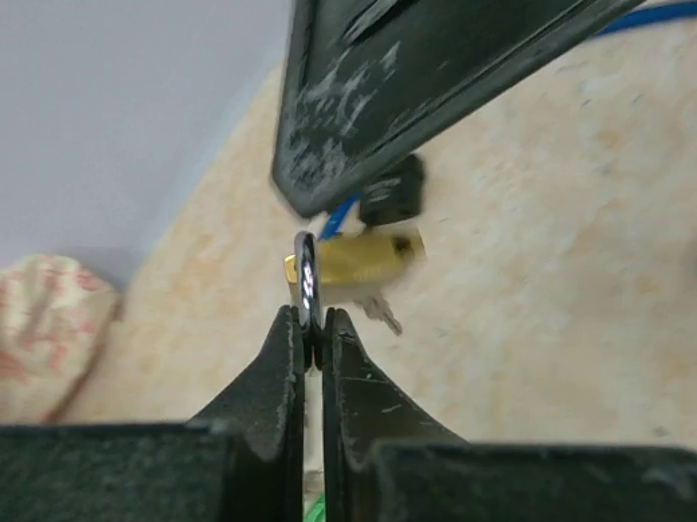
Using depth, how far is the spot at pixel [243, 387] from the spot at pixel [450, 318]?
33.1cm
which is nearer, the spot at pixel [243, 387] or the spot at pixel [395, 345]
the spot at pixel [243, 387]
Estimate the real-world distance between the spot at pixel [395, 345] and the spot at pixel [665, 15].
30.3cm
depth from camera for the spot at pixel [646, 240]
35.9cm
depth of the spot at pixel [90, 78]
59.6cm
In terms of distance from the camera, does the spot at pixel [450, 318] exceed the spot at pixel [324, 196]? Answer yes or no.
yes
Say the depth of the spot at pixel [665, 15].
41.5cm
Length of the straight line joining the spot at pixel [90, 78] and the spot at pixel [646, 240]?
54.3cm
